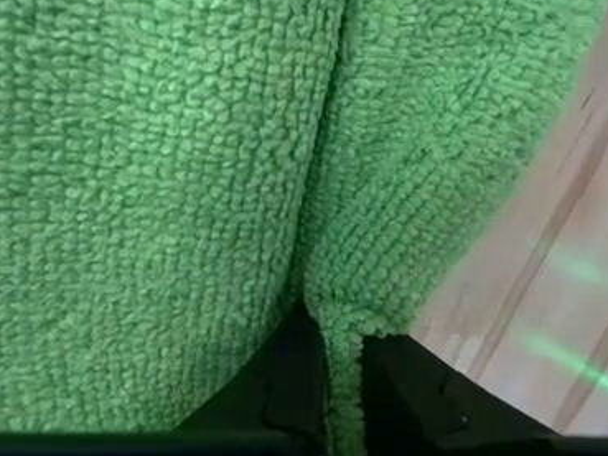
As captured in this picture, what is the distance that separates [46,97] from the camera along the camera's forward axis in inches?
2.62

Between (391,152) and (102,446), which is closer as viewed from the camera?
(102,446)

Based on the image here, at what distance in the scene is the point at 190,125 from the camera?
7.4 cm

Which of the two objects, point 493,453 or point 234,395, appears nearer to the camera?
point 493,453

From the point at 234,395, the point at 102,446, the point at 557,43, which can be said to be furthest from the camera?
the point at 557,43

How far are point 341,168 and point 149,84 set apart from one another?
0.035 m

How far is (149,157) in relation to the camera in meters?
0.075

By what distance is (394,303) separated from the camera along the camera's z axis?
9.3cm

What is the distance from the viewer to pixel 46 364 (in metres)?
0.087

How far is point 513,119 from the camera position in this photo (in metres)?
0.088

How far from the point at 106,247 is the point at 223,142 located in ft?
0.079

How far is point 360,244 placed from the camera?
9.2cm

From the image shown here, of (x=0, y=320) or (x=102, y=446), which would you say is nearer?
(x=102, y=446)

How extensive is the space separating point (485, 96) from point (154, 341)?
0.069 metres

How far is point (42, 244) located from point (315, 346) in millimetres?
43

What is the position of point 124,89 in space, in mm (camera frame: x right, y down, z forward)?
(-24, -18, 71)

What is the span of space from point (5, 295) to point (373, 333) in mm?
58

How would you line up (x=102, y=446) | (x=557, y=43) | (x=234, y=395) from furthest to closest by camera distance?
(x=557, y=43) > (x=234, y=395) > (x=102, y=446)

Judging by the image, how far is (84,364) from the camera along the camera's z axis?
0.089m

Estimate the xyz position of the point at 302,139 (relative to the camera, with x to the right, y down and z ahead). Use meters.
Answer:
(0.000, -0.014, 0.084)

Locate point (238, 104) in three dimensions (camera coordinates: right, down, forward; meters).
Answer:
(-0.009, -0.017, 0.075)

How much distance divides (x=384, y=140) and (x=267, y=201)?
0.023m

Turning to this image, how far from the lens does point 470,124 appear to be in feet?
0.290
